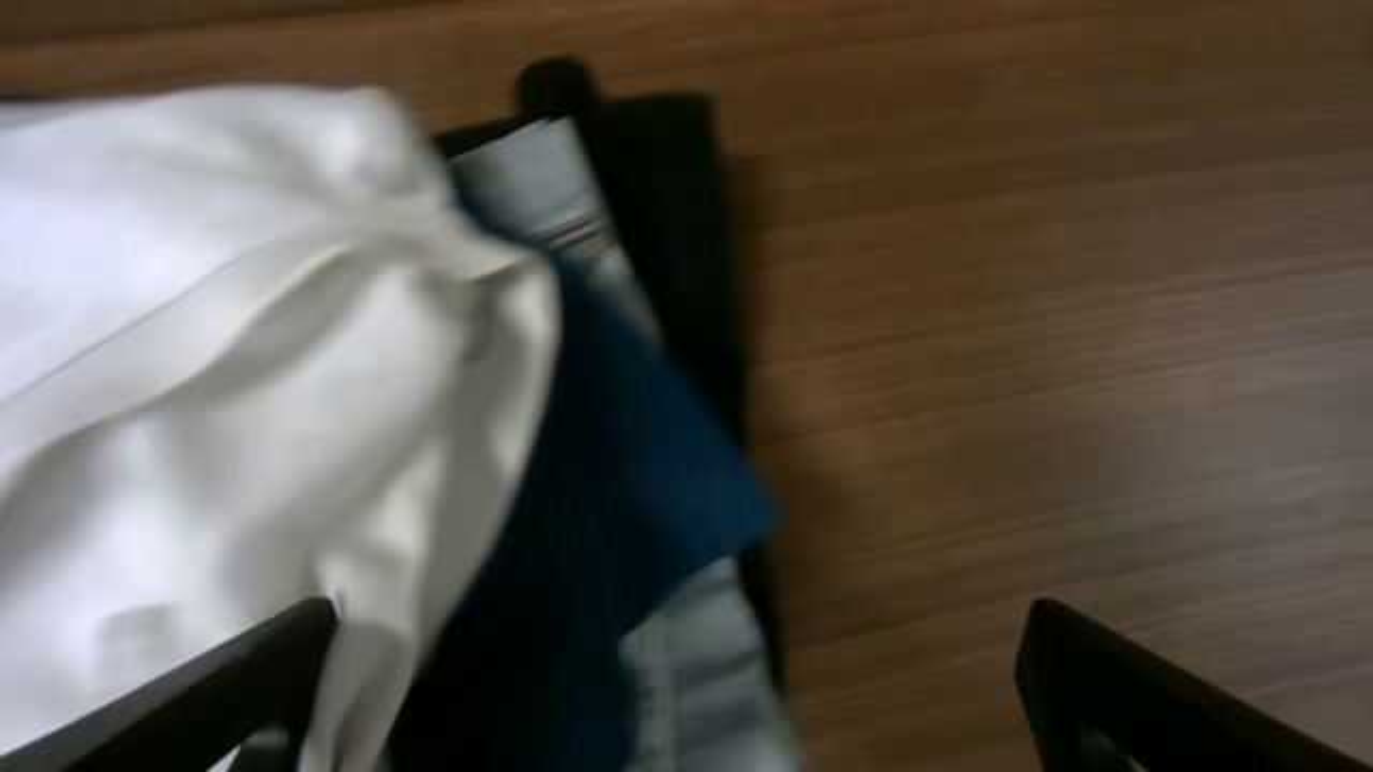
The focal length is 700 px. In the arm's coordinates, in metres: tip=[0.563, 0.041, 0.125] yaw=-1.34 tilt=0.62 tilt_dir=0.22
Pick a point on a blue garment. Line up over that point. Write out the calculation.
Blue garment: at (640, 502)
Where the gripper would land: (679, 580)
Error right in the picture ≈ -0.009 m
Error up in the picture ≈ 0.019 m
Picture right, in the arm's axes = (cos(yaw), sin(yaw)) = (cos(-1.34), sin(-1.34)) = (0.229, -0.973)
Picture up, in the arm's axes = (-sin(yaw), cos(yaw)) = (0.973, 0.229)
Move = error right × picture right + error up × picture up = -0.009 × (0.229, -0.973) + 0.019 × (0.973, 0.229) = (0.016, 0.013) m
New position = tip + move = (0.563, 0.041) + (0.016, 0.013) = (0.579, 0.054) m
Distance to move = √(0.016² + 0.013²) = 0.021 m
Lined up before moving (within 0.02 m)? 0.021 ≥ 0.02, so no
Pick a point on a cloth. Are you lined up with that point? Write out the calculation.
Cloth: at (279, 339)
Where the gripper would land: (679, 580)
Error right in the picture ≈ -0.068 m
Error up in the picture ≈ 0.045 m
Picture right, in the arm's axes = (cos(yaw), sin(yaw)) = (cos(-1.34), sin(-1.34)) = (0.229, -0.973)
Picture up, in the arm's axes = (-sin(yaw), cos(yaw)) = (0.973, 0.229)
Move = error right × picture right + error up × picture up = -0.068 × (0.229, -0.973) + 0.045 × (0.973, 0.229) = (0.028, 0.076) m
New position = tip + move = (0.563, 0.041) + (0.028, 0.076) = (0.591, 0.117) m
Distance to move = √(0.028² + 0.076²) = 0.081 m
Lined up (within 0.02 m)? 0.081 ≥ 0.02, so no
